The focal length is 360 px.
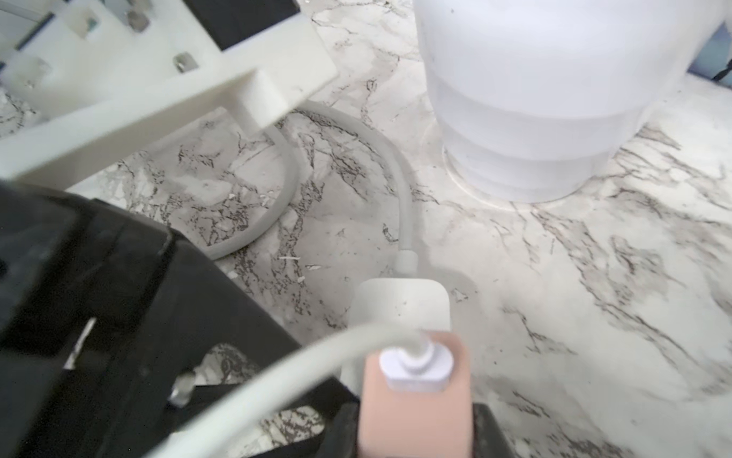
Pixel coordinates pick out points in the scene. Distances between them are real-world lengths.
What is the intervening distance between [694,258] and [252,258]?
22.3 cm

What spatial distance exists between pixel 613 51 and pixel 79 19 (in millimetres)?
150

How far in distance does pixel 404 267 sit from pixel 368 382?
101 mm

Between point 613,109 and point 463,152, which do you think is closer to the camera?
point 613,109

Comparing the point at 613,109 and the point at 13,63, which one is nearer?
the point at 13,63

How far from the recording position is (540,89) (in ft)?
0.394

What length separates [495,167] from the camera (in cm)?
16.9

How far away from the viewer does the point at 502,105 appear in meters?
0.133

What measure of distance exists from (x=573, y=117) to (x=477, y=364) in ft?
0.332

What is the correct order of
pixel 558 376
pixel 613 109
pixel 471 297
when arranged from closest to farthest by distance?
pixel 613 109, pixel 558 376, pixel 471 297

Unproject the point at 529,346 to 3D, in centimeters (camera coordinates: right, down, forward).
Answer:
(7.2, 4.8, 15.2)

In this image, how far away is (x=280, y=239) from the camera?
0.205 meters

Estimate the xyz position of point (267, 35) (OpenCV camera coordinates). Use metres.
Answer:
(-0.028, -0.052, 0.106)

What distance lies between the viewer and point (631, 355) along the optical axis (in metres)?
0.142

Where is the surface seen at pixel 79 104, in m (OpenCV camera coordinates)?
(-0.073, -0.030, 0.101)

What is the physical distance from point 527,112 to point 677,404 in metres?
0.122

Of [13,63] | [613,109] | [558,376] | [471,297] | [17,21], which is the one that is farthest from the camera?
[17,21]

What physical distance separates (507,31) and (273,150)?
0.172 m

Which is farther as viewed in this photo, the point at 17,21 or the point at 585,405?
the point at 17,21

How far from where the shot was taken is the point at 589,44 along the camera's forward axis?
0.102 m

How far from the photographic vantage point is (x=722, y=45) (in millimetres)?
235

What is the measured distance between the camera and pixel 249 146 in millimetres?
250

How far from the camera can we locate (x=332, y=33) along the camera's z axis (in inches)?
12.51
